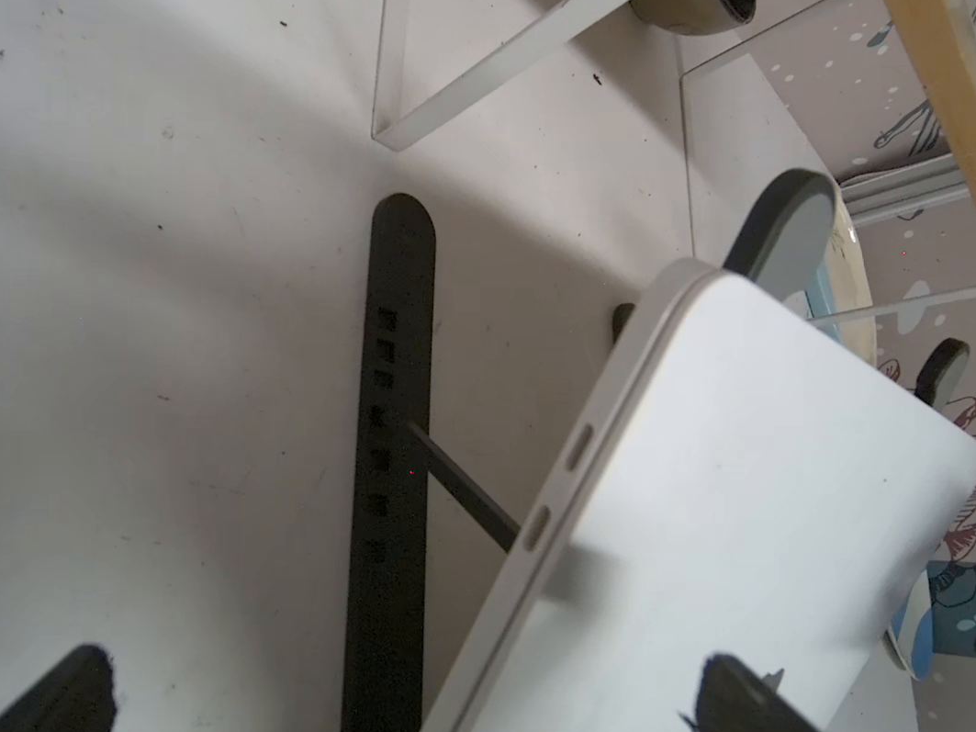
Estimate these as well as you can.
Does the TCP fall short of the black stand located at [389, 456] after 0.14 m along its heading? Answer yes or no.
no
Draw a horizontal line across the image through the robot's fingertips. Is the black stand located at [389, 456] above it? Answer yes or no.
yes
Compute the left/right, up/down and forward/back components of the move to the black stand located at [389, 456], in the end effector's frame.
left 0.007 m, down 0.041 m and forward 0.104 m
